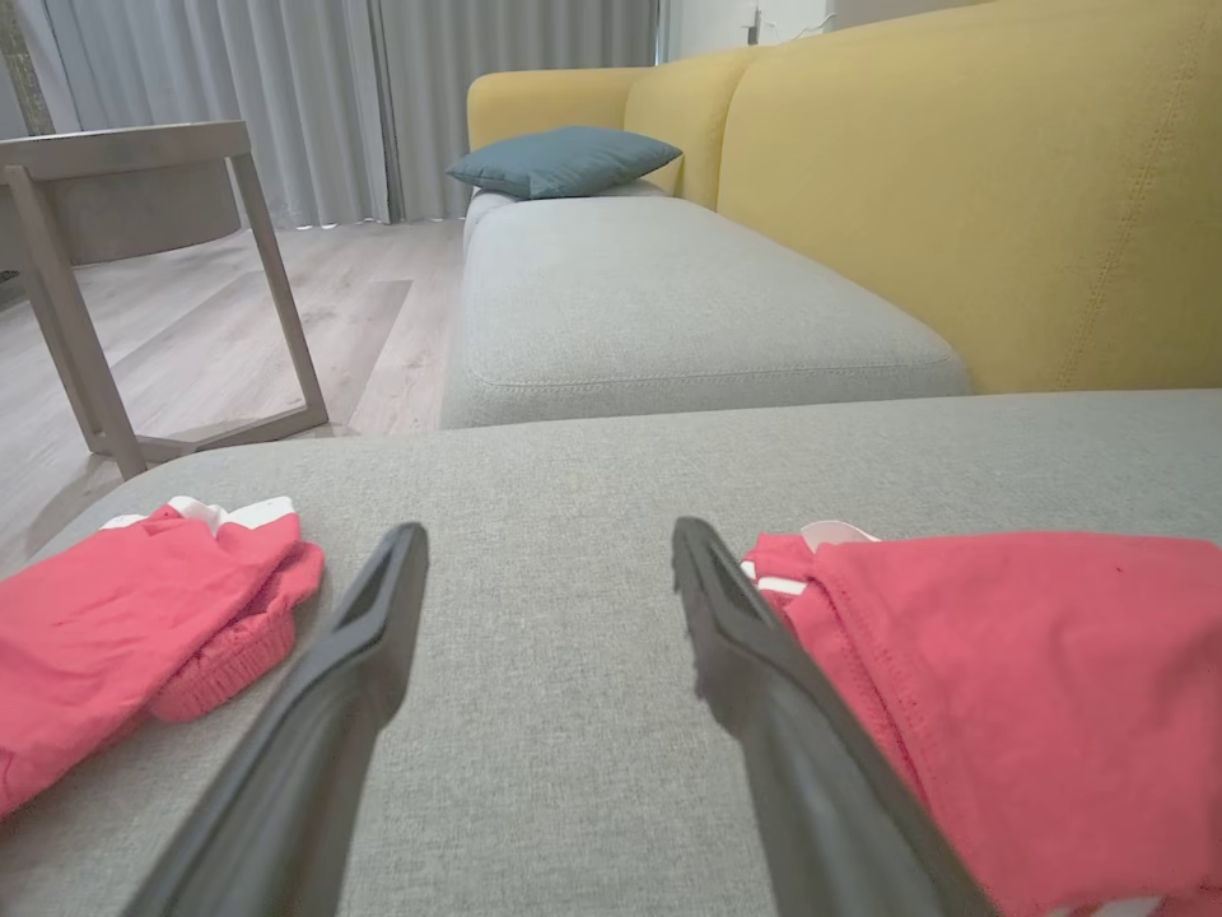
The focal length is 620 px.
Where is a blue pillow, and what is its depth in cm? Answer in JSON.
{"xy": [572, 161], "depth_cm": 157.7}
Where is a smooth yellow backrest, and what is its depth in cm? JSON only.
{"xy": [1063, 167], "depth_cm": 56.9}
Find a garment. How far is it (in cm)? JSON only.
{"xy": [135, 625], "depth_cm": 24.1}
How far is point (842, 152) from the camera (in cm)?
95.5
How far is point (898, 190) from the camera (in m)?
0.816
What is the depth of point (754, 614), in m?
0.085
